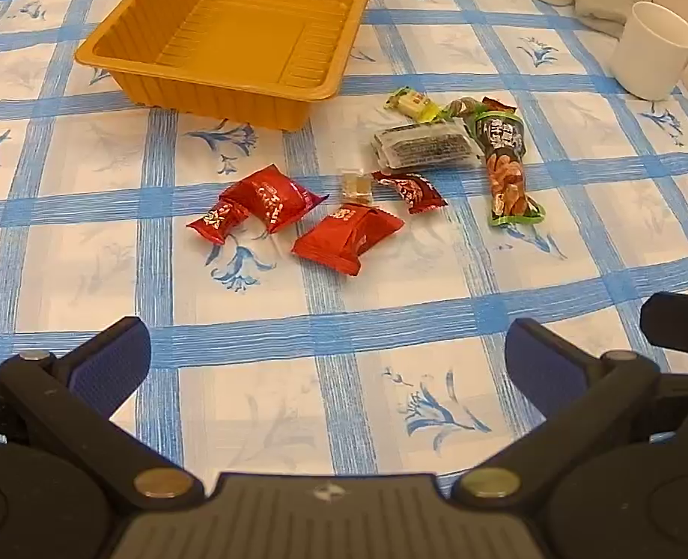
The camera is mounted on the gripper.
Q1. What's the camera's distance to the point at [263, 124] (centimeters)? Roughly is fine.
A1. It's 43 cm away.

Q2. When you look at this picture and think about how far things are from the camera, which would you say is nearer, the point at [609, 429] or the point at [414, 336]?
A2. Looks like the point at [609, 429].

Q3. What distance is the point at [119, 92] from the camera at (centimeters)? Roughly is fine.
A3. I'd estimate 45 cm.

Q4. The point at [385, 331] is how far from the camera (centimeters)? Roughly is fine.
A4. Maybe 36 cm.

Q5. What's the range from the camera to the point at [1, 186] (centimeters)? Roughly is fine.
A5. Looks like 39 cm.

Q6. How far from the camera would you say the point at [63, 46] is (centimeters)? Roughly is fine.
A6. It's about 48 cm away.

Q7. What is the true 3D distance from the point at [119, 92] to the point at [385, 331] (centimeters)? Roughly is fine.
A7. It comes to 32 cm.

